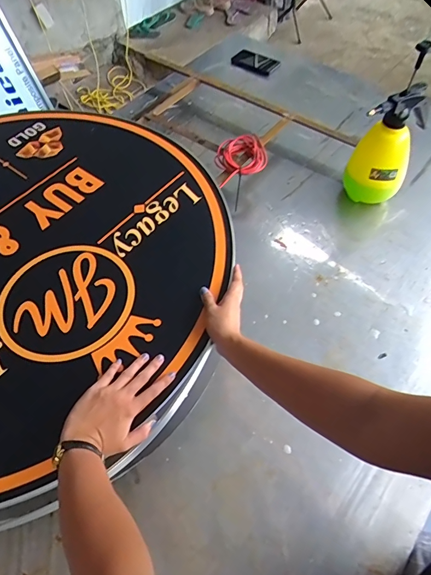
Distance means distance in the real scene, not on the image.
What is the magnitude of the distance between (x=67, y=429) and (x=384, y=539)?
520 millimetres

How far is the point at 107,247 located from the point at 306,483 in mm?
558

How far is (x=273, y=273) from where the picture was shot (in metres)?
0.900

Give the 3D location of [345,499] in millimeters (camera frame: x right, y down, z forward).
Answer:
(217, 353, 623)

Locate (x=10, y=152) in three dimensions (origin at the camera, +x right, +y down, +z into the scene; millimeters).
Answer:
(-482, -315, 919)

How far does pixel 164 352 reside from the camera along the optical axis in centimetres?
60.8

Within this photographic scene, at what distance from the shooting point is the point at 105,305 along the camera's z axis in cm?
67.0

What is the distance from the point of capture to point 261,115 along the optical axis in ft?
4.131

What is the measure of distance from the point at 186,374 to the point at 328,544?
35.3 cm

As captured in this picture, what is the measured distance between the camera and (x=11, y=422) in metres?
0.546

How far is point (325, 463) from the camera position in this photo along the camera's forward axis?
0.651 meters

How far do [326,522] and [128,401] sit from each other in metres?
0.382

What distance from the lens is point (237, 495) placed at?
629 millimetres

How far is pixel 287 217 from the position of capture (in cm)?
98.4

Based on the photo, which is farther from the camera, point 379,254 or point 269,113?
point 269,113

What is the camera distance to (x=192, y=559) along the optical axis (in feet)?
1.921

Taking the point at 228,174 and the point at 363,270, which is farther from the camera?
the point at 228,174

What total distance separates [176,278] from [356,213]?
56.6cm

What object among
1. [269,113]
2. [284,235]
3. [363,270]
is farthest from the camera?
[269,113]

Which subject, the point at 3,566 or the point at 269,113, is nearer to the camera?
the point at 3,566

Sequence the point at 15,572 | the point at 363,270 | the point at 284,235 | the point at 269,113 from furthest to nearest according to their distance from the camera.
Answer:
the point at 269,113 > the point at 284,235 > the point at 363,270 > the point at 15,572

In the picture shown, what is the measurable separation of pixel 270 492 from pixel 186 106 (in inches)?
47.97

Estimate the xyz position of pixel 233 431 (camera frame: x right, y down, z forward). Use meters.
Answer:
(0.034, 0.265, 0.694)
